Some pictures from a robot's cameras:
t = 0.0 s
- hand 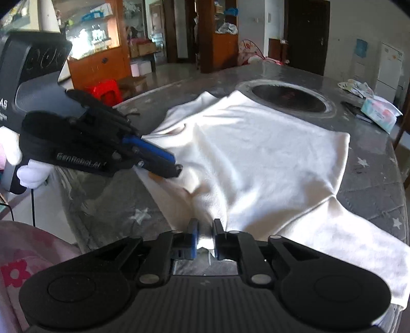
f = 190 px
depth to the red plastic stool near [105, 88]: 1531 mm
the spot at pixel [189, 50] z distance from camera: 3872 mm
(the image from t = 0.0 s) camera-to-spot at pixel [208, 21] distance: 2506 mm
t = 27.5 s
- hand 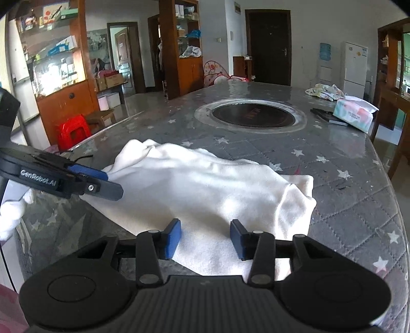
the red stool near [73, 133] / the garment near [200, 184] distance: 1842 mm
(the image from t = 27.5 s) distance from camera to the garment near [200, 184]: 218 mm
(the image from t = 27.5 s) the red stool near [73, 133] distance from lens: 1486 mm
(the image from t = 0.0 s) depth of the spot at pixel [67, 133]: 107 mm
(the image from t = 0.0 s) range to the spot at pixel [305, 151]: 276 mm
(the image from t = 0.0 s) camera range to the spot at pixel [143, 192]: 232 mm
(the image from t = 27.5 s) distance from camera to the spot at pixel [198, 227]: 167 mm
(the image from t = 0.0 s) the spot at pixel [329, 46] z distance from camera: 2656 mm
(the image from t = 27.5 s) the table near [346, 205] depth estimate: 199 mm
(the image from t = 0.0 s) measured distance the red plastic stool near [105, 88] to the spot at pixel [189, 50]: 3281 mm
